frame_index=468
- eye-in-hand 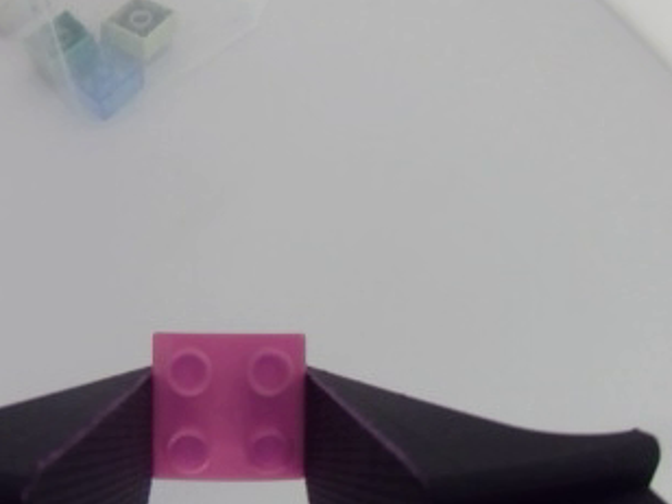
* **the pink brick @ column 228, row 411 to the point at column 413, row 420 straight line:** 4.7 cm
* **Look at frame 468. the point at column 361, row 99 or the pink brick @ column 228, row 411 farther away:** the point at column 361, row 99
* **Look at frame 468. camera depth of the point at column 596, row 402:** 27.9 cm
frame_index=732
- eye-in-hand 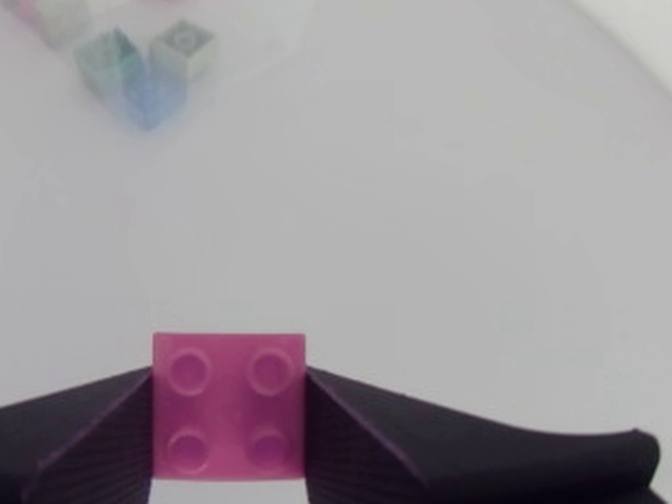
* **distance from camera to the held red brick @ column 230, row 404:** 9.8 cm
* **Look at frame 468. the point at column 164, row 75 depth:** 26.4 cm
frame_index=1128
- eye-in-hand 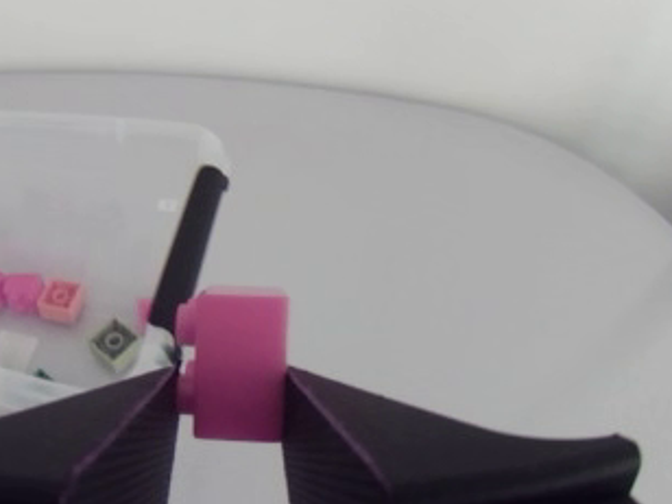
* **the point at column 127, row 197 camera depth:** 32.4 cm
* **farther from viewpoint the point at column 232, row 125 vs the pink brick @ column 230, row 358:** the point at column 232, row 125
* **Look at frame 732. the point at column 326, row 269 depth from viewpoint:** 26.8 cm
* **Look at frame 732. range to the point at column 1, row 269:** 21.3 cm
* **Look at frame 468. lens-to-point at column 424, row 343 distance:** 25.6 cm
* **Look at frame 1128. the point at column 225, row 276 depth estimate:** 43.9 cm
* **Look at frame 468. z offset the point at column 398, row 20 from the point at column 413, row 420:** 27.5 cm
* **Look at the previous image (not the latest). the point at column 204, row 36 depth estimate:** 24.0 cm
